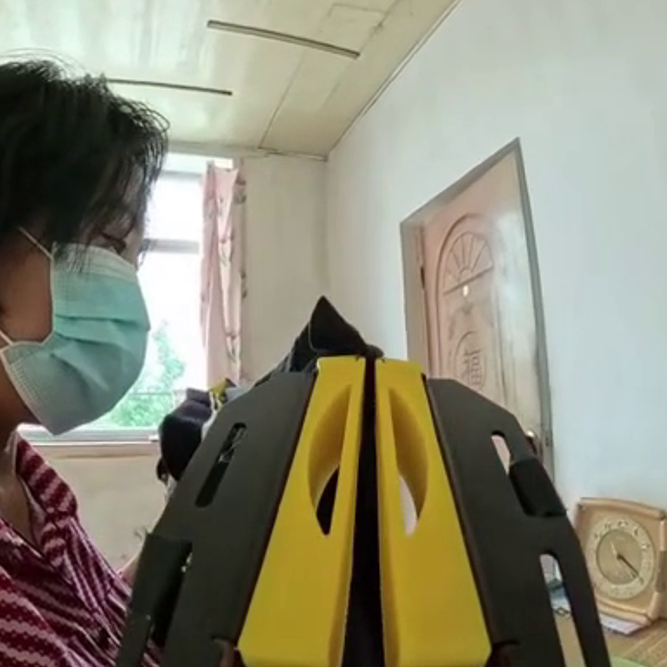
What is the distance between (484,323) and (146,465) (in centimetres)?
251.6

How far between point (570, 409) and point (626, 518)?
1.440ft

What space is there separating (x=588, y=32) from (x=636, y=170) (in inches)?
22.85

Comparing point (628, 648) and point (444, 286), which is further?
point (444, 286)

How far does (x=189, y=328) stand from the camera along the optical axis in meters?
3.624

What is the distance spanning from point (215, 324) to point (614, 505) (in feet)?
9.257

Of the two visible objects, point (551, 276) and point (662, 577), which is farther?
point (551, 276)

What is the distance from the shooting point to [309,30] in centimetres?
237.8

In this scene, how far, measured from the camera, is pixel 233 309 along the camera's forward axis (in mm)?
3491

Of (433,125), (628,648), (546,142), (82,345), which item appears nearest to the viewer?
(82,345)

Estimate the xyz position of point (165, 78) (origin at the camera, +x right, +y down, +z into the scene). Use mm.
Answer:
(-1060, -1595, 2740)

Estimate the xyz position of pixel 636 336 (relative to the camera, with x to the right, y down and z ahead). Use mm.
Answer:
(925, -3, 1309)

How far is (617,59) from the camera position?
1.296 m

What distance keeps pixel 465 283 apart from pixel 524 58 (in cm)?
104.0

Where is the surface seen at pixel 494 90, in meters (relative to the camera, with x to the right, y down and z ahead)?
(0.684, -1.069, 1.912)

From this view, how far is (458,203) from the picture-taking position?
2262 millimetres

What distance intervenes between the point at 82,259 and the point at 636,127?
5.203 ft

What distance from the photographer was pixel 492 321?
2017 mm

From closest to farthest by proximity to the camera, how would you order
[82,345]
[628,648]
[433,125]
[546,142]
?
[82,345], [628,648], [546,142], [433,125]

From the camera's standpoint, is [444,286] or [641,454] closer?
[641,454]

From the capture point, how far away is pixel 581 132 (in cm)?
148.2

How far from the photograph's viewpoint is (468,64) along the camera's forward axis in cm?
207.9

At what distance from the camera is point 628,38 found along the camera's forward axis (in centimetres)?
124.5
